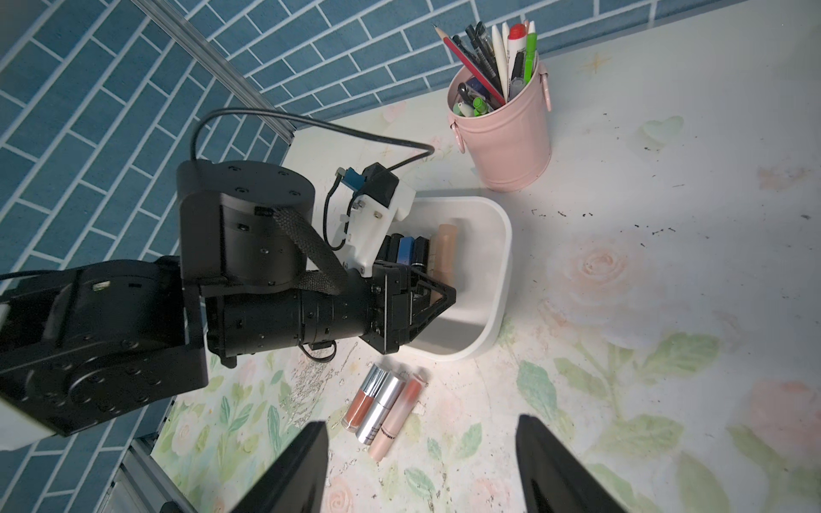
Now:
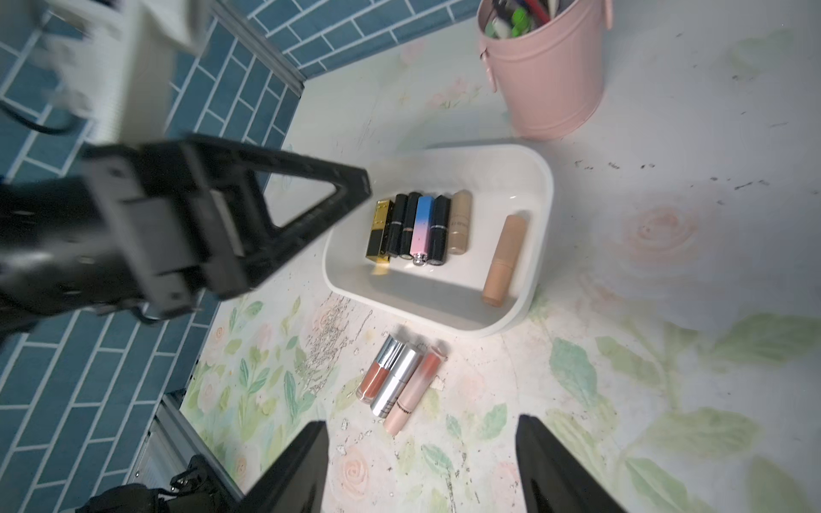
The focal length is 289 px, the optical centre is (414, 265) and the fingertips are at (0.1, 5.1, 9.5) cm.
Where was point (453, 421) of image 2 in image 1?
[434, 443]
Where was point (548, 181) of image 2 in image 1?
[506, 226]
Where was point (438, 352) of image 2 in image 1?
[419, 378]
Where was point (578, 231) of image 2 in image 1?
[536, 268]
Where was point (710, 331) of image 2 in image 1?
[642, 349]
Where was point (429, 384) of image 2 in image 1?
[411, 409]
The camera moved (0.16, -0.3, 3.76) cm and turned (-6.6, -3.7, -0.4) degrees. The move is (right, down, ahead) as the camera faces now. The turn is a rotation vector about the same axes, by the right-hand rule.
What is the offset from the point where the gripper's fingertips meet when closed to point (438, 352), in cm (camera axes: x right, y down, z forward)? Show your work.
Match in image 1: (419, 378)
Lens distortion: small, but non-square pixels can throw off triangulation
Estimated depth ≈ 29.9 cm
Right of the camera ≈ 2.5 cm
Down from the camera ≈ 8.4 cm
Offset = (right, down, depth) - fingertips = (2.5, 8.4, 29.9) - (0.1, 5.1, 9.5) = (2.4, 3.3, 20.4) cm
Would closing now pinch that exact spot? no
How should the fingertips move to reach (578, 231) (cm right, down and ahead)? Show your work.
Match in image 1: (536, 268)
Lens distortion: small
Without the rotation = (536, 268) rotated by (6.6, 3.7, 0.4) degrees = (559, 235)
Disparity in x = 559 - 578 = -19 px
Pixels from centre = 559 - 414 = 145 px
Depth = (focal length × move right - pixels from centre × move ahead) / disparity = (289 × 0.16 - 145 × 3.76) / (-19) = (46.24 - 545.2) / (-19) = -498.96 / (-19) = 26.3 cm
Right of the camera ≈ 14.9 cm
Down from the camera ≈ -2.9 cm
Offset = (right, down, depth) - fingertips = (14.9, -2.9, 26.3) - (0.1, 5.1, 9.5) = (14.8, -8.0, 16.8) cm
Would closing now pinch that exact spot? no
